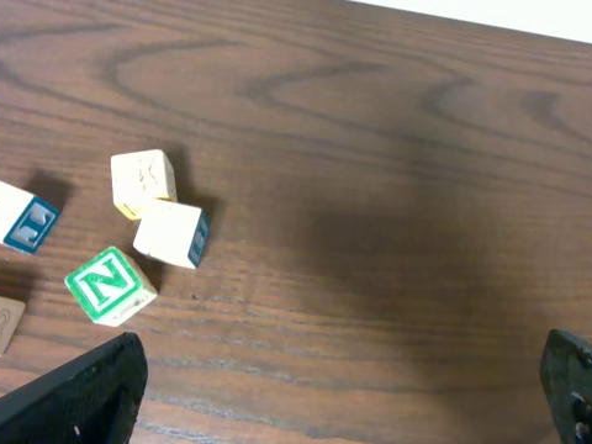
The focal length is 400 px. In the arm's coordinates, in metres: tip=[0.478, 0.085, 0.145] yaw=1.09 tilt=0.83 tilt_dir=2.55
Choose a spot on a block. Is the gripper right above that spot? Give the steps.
Block: at (3, 213)
Spot straight below the gripper: (303, 378)
Error right in the image: about -0.168 m
Error up in the image: about 0.079 m
Image right, in the arm's axes = (cos(yaw), sin(yaw)) = (cos(1.09), sin(1.09)) = (0.462, 0.887)
Image up, in the arm's axes = (-sin(yaw), cos(yaw)) = (-0.887, 0.462)
Move = error right * image right + error up * image up = -0.168 * (0.462, 0.887) + 0.079 * (-0.887, 0.462) = (-0.148, -0.113) m
Target = tip + move = (0.478, 0.085) + (-0.148, -0.113) = (0.330, -0.028) m
Distance to move = sqrt((-0.148)^2 + (-0.113)^2) = 0.186 m
Lined up (within 0.02 m)? 0.186 >= 0.02, so no
